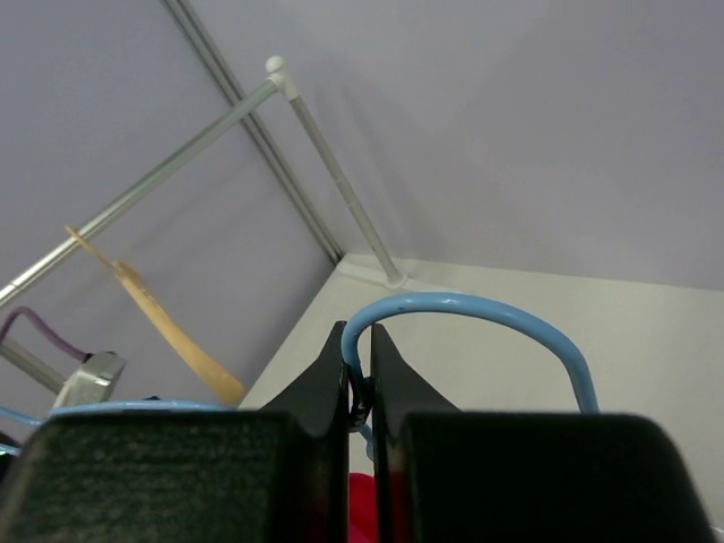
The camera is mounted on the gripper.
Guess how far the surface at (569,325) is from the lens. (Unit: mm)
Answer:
764 mm
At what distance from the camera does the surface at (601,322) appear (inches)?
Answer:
29.3 in
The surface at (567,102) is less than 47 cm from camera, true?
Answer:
Nope
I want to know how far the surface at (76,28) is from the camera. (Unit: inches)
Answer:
26.7 in
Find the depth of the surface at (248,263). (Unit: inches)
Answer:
38.5 in
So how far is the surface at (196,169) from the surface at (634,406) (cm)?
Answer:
84.9 cm
